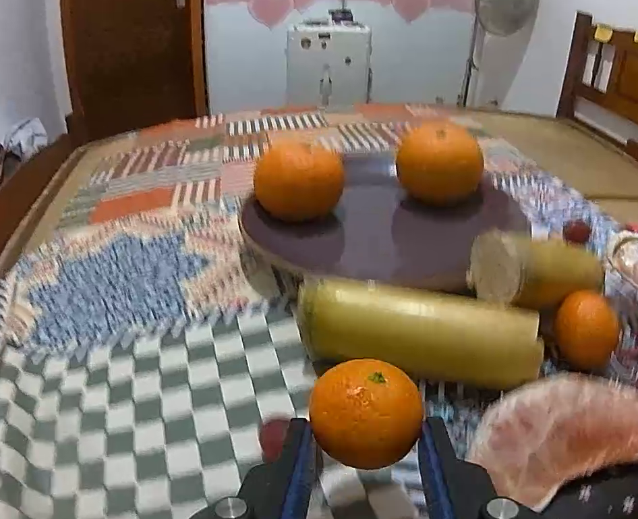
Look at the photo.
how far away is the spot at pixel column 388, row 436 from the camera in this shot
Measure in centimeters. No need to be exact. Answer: Roughly 10 centimeters.
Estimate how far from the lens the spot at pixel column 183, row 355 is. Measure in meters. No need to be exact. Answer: Roughly 0.20 meters.
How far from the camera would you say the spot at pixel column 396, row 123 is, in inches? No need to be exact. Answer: Close to 46 inches.
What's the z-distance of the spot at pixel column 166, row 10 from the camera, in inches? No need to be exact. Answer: 83 inches.
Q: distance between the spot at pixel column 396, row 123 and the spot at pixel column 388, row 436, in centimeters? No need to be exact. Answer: I'd say 119 centimeters.
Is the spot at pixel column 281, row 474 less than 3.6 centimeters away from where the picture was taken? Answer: nope
